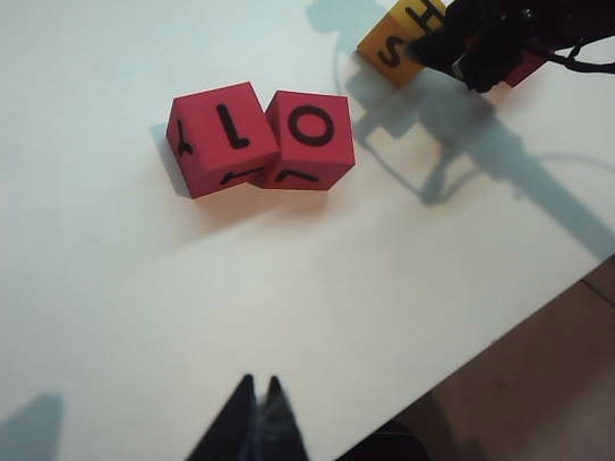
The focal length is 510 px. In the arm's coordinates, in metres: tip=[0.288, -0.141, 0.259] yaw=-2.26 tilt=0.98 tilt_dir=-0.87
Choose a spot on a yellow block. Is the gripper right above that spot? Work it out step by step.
Yellow block: pixel (402, 30)
Spot straight below the gripper: (181, 425)
Error right in the image ≈ 0.124 m
Error up in the image ≈ 0.273 m
Image right, in the arm's axes = (cos(yaw), sin(yaw)) = (cos(-2.26), sin(-2.26)) = (-0.636, -0.772)
Image up, in the arm's axes = (-sin(yaw), cos(yaw)) = (0.772, -0.636)
Move = error right × image right + error up × image up = 0.124 × (-0.636, -0.772) + 0.273 × (0.772, -0.636) = (0.132, -0.269) m
Target = tip + move = (0.288, -0.141) + (0.132, -0.269) = (0.420, -0.410) m
Distance to move = √(0.132² + (-0.269)²) = 0.300 m
Lined up (within 0.02 m)? 0.300 ≥ 0.02, so no
